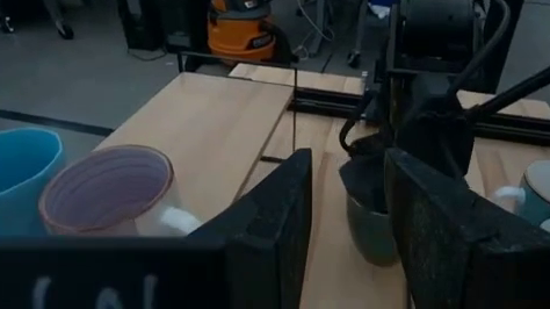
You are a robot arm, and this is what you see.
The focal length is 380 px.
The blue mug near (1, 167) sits 13.8 in from the gripper's fingertips.
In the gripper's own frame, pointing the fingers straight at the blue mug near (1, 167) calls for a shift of 11.1 in left and 4.1 in down.
